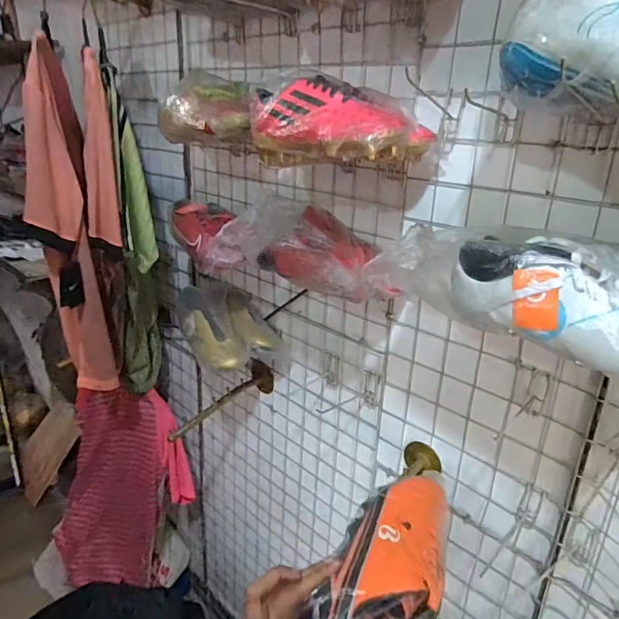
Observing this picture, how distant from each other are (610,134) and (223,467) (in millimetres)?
1179

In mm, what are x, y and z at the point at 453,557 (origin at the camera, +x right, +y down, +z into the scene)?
(255, 437, 788)

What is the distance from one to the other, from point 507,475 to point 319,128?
0.574m

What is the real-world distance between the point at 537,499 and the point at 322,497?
0.507 m

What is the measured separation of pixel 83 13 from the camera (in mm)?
1010

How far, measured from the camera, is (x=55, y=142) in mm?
847

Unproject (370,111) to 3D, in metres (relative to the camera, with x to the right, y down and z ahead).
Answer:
(0.073, -0.232, 0.532)

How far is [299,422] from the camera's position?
1032 mm

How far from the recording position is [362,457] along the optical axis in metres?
0.910

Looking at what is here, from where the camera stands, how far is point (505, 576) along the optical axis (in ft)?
2.370

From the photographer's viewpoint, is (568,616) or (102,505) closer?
(568,616)

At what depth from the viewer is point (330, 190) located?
2.676 feet

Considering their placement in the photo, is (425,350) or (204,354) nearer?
(425,350)

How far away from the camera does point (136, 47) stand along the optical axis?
1.166 m

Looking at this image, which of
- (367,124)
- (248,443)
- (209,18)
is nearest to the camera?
(367,124)

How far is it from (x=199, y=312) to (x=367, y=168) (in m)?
0.437

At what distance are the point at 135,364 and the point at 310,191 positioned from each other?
26.56 inches

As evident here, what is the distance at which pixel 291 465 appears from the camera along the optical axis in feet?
3.592

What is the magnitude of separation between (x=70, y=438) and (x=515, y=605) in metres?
1.872

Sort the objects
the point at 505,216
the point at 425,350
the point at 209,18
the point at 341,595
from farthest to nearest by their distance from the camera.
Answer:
the point at 209,18, the point at 425,350, the point at 505,216, the point at 341,595

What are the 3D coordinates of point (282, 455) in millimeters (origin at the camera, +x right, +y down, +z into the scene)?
(-61, 353, 1110)

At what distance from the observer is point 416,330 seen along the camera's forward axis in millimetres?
750

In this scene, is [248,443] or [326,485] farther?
[248,443]
